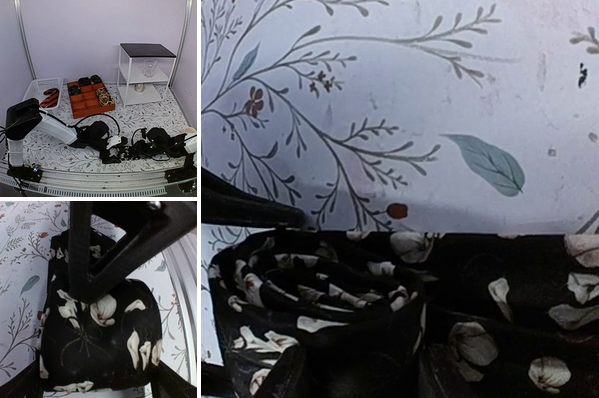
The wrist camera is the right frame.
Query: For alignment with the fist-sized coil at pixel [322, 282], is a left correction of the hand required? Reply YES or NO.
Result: YES.
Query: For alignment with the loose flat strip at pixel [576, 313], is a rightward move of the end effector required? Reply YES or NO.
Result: YES.
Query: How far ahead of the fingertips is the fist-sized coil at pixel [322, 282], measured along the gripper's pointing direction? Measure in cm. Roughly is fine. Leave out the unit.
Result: 2
